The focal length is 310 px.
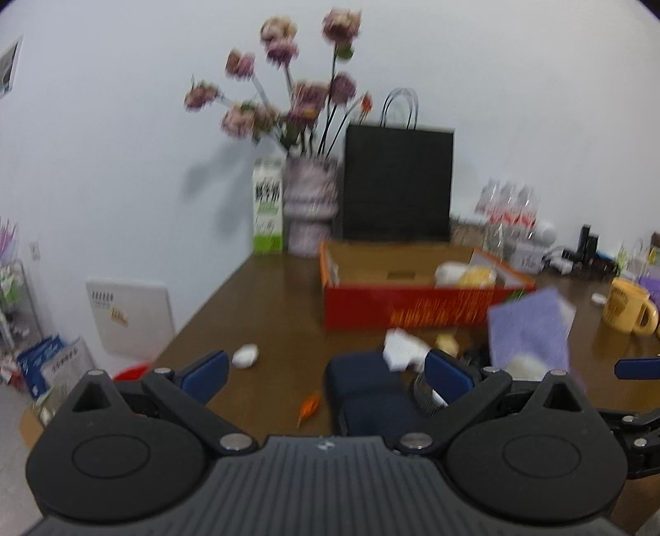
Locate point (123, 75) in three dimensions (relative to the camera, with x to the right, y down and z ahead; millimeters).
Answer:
(-679, -670, 693)

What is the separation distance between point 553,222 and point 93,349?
188.2 centimetres

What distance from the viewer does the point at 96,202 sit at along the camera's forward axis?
0.850 metres

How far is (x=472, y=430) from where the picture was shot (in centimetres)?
6.0

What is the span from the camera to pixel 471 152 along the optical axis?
0.734 meters

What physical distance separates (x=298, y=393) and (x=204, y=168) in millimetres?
738

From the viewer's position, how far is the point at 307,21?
2.078 feet

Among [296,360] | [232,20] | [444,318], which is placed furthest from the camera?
[232,20]

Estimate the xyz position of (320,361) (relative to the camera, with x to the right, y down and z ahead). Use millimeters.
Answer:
(-8, 99, 350)

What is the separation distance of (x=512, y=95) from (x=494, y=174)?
0.843ft

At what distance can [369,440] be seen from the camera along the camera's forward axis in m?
0.060

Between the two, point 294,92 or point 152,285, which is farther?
point 152,285

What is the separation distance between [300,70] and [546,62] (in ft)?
2.522

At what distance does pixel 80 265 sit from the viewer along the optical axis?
36.96 inches

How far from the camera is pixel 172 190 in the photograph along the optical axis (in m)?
0.827

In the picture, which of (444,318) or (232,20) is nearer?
(444,318)

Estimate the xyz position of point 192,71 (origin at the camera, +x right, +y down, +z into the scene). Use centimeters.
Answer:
(-39.8, -60.6, 69.7)

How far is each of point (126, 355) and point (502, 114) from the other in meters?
1.591

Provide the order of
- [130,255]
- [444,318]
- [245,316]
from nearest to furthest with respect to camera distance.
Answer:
[444,318] < [245,316] < [130,255]

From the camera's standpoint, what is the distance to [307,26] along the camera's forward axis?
640 millimetres

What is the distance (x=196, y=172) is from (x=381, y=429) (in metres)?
0.841

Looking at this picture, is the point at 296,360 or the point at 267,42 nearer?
the point at 296,360

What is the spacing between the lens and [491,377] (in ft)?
0.291
